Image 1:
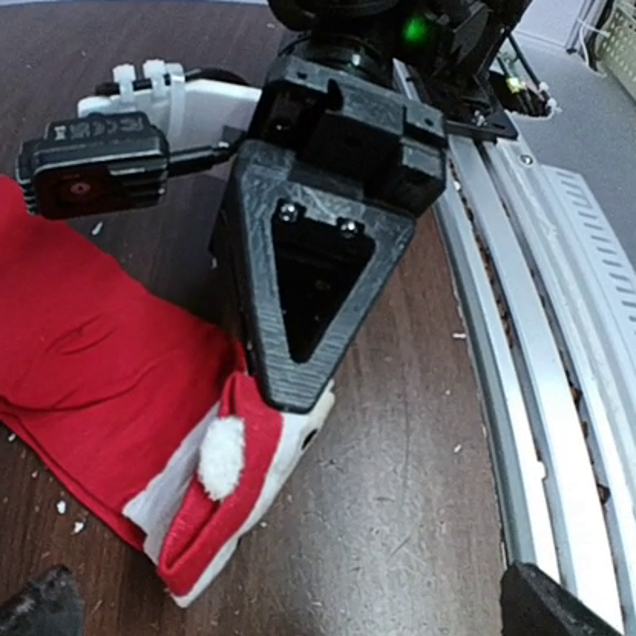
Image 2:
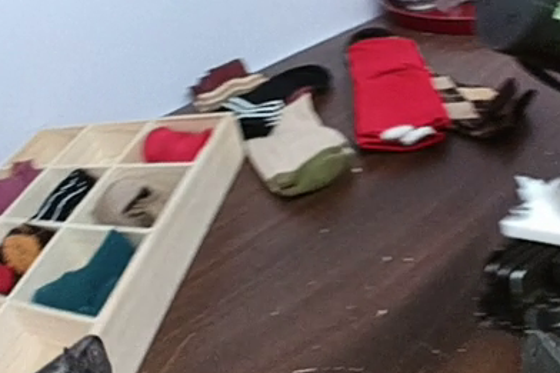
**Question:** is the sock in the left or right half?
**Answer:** right

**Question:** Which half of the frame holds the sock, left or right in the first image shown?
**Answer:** left

